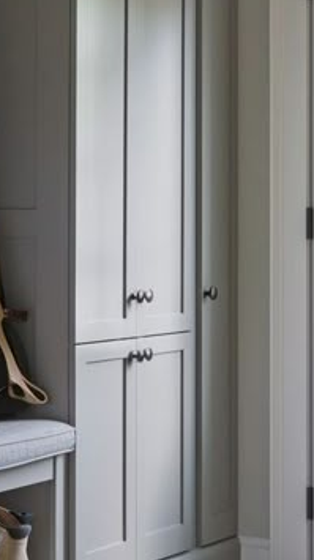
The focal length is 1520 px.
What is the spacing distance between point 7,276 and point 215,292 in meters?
0.82

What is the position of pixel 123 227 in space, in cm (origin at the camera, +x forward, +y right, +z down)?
(444, -10, -15)

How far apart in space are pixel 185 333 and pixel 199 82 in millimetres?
794

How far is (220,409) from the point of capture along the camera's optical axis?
4.94 metres

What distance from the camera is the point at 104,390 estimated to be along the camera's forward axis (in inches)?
172

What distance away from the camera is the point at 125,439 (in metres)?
4.46

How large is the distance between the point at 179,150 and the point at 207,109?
0.21m

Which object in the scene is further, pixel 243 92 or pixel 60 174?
pixel 243 92

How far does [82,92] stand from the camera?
4234 mm

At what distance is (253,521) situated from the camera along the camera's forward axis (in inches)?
197

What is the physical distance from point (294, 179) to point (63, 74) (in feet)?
3.26

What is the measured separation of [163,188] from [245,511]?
3.76ft

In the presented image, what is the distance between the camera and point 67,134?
13.9 ft

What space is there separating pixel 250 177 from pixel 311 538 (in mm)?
1179

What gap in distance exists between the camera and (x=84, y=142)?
4.25m

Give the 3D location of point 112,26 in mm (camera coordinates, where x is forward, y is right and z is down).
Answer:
(4367, -127, -732)

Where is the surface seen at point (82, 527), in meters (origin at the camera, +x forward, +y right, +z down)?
(4.27, -0.21, 0.69)

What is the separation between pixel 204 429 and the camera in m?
4.84

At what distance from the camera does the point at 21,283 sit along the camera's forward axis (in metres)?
4.32
